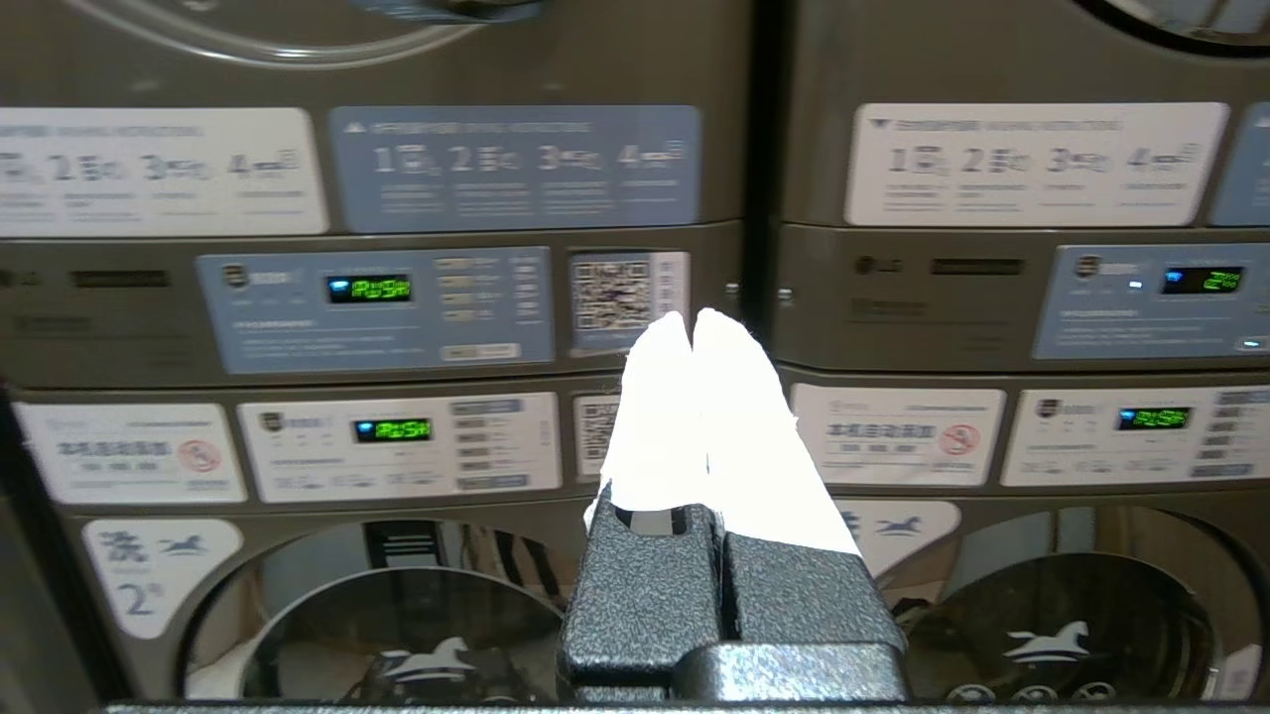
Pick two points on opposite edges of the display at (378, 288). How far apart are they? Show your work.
True size ≈ 6.7 cm
Opposite edges: (328, 290), (411, 287)
Size in pixels = sqrt((411 - 328)^2 + (290 - 287)^2) = 83 px
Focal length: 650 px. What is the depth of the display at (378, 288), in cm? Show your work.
Depth = focal length * true size / size in pixels = 650 * 6.7 / 83 = 52.5 cm
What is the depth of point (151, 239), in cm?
50.2
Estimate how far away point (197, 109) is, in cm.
46.7
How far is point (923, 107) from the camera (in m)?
0.490
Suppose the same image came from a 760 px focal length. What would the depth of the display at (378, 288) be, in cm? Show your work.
Depth = focal length * true size / size in pixels = 760 * 6.7 / 83 = 61.3 cm
